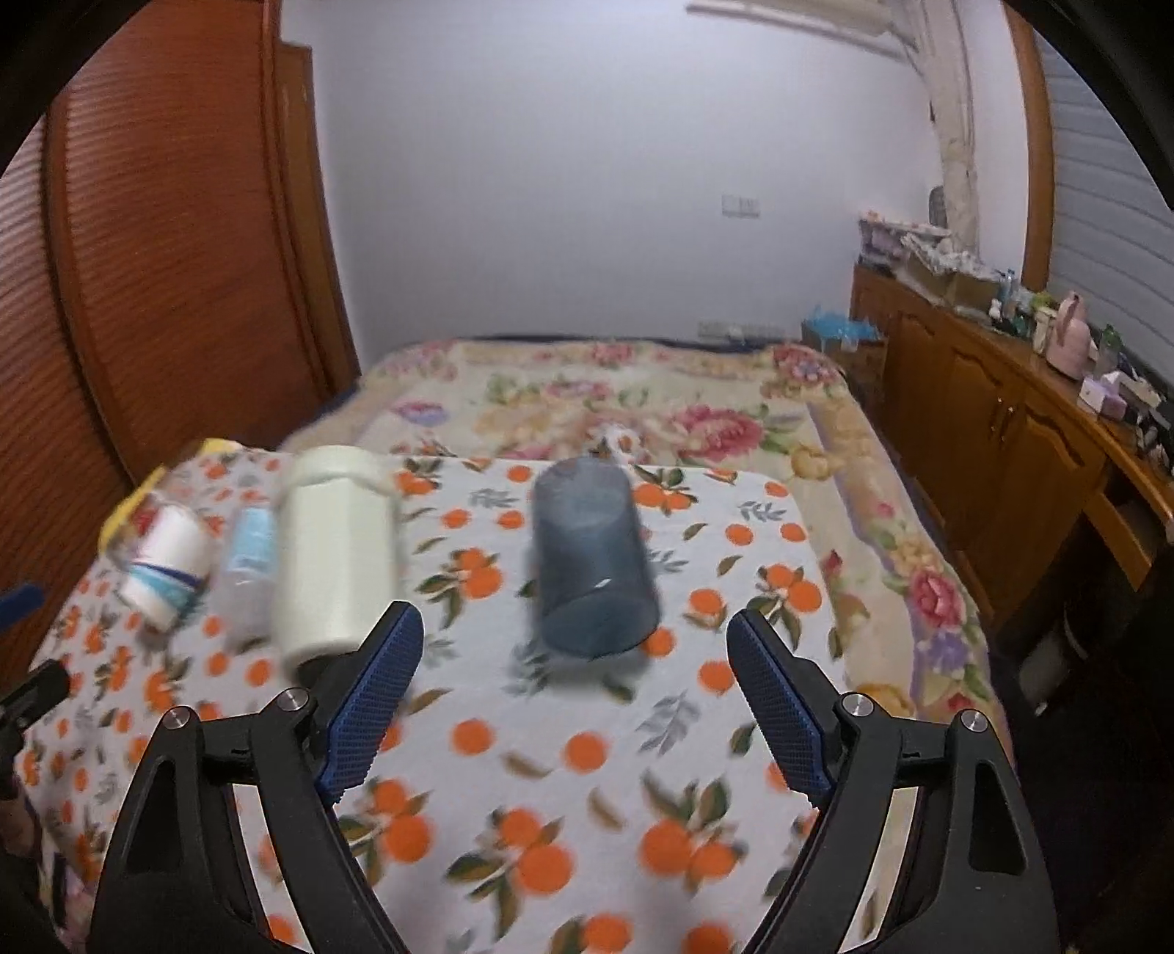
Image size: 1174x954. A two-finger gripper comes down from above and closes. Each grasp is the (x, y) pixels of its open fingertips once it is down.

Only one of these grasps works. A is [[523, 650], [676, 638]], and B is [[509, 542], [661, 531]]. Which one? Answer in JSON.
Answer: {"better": "B", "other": "slips"}

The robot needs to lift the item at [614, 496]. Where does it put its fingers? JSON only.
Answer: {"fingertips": [[515, 561], [660, 547]]}

